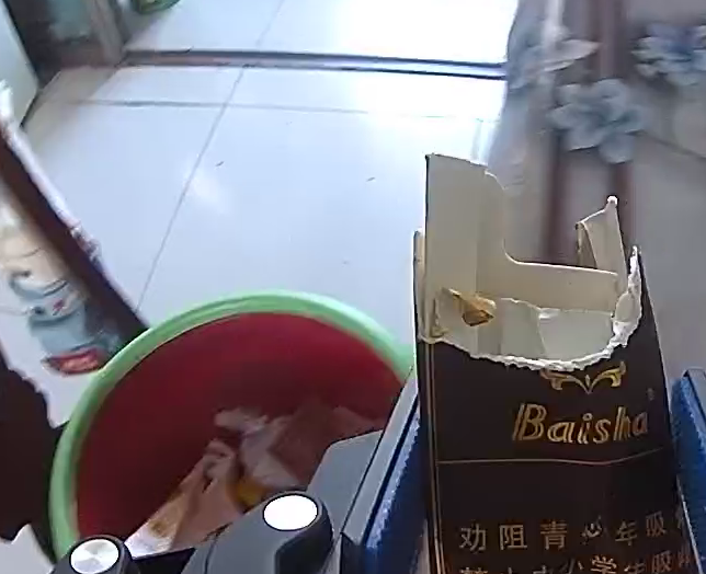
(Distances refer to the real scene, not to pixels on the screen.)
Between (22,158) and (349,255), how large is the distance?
2.695ft

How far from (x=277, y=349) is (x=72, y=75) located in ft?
5.096

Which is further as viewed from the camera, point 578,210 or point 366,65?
point 366,65

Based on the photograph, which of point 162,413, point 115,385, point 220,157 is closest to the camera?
point 115,385

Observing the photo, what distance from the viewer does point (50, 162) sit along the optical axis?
1.506m

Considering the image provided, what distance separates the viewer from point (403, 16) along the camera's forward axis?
1.596m

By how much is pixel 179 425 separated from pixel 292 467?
0.087 metres

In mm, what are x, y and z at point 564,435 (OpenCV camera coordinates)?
(32, 24, 100)

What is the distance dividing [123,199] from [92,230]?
0.312 feet

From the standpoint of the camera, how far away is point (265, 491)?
1.614ft

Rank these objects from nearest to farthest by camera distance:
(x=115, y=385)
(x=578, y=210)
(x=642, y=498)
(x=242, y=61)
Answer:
(x=642, y=498), (x=578, y=210), (x=115, y=385), (x=242, y=61)

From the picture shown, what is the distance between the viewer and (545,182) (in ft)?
1.110

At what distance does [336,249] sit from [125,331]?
68.5cm

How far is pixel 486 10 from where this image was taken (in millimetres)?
1577

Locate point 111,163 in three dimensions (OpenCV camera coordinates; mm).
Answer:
(-569, -260, 1467)

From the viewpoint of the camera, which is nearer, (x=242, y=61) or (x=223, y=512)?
(x=223, y=512)

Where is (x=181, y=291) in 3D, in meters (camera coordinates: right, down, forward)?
(-0.329, 0.014, 1.255)

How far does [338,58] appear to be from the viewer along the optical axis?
1539 millimetres

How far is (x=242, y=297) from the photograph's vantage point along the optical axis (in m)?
0.416

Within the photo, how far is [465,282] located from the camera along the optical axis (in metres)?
0.105

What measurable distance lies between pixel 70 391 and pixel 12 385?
75.3 centimetres

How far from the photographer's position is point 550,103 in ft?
1.207

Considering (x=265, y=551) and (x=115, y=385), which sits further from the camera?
(x=115, y=385)
